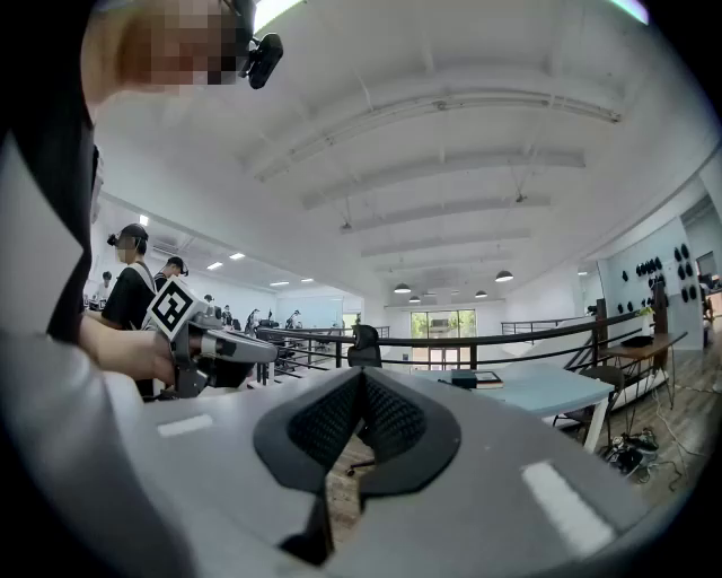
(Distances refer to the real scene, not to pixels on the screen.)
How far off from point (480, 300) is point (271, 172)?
27.297 ft

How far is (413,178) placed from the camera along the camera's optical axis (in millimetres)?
2668

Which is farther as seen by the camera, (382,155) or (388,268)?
(388,268)

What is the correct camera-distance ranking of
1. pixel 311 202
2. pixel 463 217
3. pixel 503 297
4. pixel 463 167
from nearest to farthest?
pixel 463 167, pixel 311 202, pixel 463 217, pixel 503 297

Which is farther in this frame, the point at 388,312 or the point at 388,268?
the point at 388,312

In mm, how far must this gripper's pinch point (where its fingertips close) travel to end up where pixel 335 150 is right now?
3123

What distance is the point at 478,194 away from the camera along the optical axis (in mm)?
3151

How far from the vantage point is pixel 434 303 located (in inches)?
281.36

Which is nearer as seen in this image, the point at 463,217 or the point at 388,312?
the point at 463,217

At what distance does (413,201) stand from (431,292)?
15.163ft

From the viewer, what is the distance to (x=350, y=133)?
1.835 m

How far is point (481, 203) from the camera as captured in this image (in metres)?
3.383

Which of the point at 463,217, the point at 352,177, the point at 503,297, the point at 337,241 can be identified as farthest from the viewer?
the point at 503,297

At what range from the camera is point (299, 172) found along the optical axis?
8.397 ft

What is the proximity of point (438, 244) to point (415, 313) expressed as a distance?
10.888ft

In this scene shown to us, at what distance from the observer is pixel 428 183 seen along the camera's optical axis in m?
3.049

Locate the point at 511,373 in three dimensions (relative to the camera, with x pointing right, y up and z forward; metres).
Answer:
(1.127, -0.688, 0.974)

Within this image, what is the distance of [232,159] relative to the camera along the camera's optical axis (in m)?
1.992

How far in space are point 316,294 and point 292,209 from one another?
13.288 ft

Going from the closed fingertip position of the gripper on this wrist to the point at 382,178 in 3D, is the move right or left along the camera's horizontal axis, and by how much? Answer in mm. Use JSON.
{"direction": "right", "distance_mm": 339}

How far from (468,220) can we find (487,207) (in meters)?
0.700

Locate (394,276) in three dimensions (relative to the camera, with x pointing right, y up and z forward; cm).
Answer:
(124.5, 32.4, 709.1)

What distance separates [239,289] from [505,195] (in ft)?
30.026

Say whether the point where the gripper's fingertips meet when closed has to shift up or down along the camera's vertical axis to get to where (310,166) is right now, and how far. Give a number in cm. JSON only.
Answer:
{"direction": "up", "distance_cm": 204.5}

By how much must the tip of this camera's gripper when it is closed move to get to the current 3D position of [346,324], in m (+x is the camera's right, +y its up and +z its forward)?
(-0.684, -1.527, 6.323)

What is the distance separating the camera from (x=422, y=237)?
5.024m

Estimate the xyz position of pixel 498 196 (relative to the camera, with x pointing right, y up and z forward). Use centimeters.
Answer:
(308.3, 200.7, 308.6)
